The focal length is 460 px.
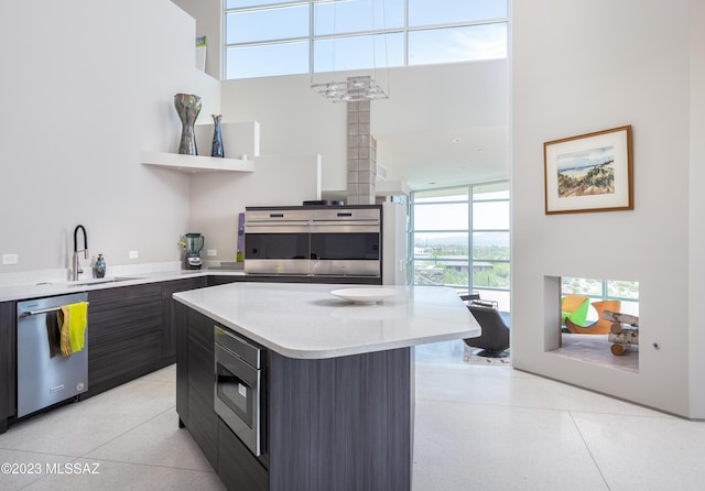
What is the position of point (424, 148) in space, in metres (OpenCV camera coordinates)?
(1.06, -1.43, 6.72)

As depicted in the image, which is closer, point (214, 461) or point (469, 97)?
point (214, 461)

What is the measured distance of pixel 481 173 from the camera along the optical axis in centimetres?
936

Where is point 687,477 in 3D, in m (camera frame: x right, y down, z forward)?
(1.65, 1.14, 2.26)

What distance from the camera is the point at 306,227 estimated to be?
510 cm

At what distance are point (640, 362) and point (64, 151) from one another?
4818mm

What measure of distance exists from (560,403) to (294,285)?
2.09 metres

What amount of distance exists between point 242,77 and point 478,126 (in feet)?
11.5

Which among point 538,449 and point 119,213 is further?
point 119,213

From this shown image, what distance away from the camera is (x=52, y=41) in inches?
147

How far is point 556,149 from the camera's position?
3834 mm

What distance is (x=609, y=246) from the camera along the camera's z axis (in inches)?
137

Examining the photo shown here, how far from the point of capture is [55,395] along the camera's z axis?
3051 millimetres

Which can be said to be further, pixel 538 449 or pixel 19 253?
pixel 19 253

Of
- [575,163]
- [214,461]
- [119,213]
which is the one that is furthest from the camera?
[119,213]

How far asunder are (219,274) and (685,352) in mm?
4120

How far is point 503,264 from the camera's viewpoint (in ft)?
33.8

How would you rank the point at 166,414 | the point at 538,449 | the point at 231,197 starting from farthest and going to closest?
1. the point at 231,197
2. the point at 166,414
3. the point at 538,449

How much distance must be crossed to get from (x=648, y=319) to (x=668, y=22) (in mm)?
2053

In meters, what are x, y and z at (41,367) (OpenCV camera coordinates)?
(-2.01, 0.79, 2.96)

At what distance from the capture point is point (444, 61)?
19.8 ft

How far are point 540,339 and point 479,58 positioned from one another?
3753mm

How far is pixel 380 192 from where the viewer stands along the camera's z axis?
800 centimetres
